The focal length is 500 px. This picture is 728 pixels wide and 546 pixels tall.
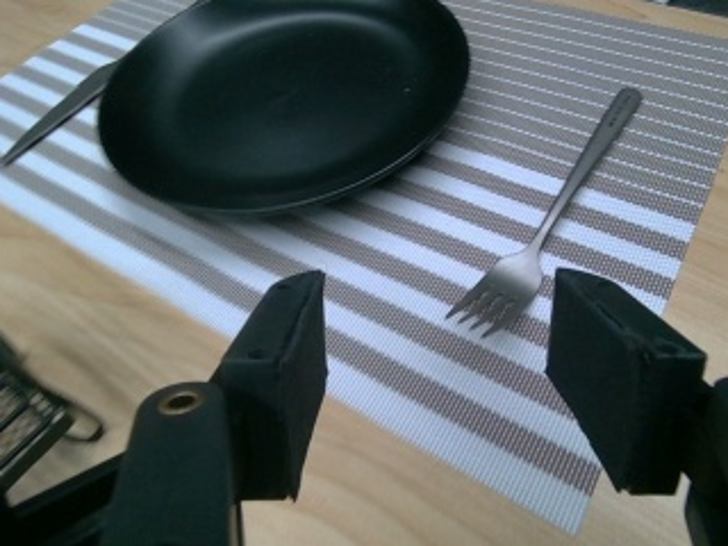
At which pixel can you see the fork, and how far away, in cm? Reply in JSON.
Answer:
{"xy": [558, 210], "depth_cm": 23.0}

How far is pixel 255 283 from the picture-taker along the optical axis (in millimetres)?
240

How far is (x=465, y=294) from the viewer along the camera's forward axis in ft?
0.717

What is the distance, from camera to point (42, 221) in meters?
0.285

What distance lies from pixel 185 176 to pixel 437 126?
0.134m

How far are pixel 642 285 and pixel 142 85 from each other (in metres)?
0.298

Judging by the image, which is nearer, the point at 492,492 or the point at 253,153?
the point at 492,492

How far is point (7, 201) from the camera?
29.9 cm

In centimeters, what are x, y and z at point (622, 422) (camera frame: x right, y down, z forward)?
(3.9, 2.2, 7.1)

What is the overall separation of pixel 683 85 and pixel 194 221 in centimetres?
28.2

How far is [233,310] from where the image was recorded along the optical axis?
0.234 metres

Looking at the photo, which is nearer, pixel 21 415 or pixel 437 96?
pixel 21 415

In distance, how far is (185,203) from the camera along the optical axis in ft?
0.777

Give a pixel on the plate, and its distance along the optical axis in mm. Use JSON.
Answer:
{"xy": [283, 96], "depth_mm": 301}

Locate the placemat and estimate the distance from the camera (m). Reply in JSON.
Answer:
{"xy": [647, 126], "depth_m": 0.255}

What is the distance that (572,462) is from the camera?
0.576 feet

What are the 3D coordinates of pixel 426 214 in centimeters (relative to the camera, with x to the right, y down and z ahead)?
(3.2, -2.9, 24.6)

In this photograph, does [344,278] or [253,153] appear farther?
[253,153]

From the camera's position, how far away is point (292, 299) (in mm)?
89

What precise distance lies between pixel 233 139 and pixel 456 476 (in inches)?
8.40
